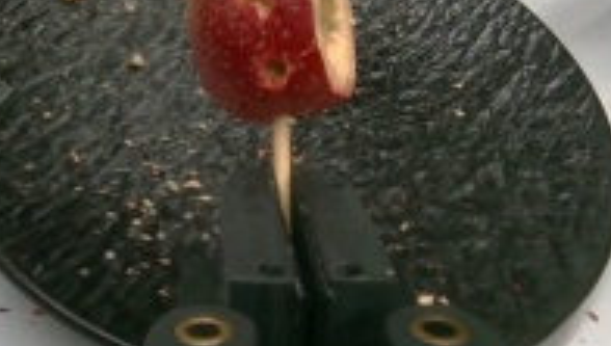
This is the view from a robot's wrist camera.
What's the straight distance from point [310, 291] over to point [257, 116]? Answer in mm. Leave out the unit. 27
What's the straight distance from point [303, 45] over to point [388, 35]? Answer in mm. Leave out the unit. 171
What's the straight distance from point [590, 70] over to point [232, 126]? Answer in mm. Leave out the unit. 156
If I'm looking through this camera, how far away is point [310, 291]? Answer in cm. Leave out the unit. 8
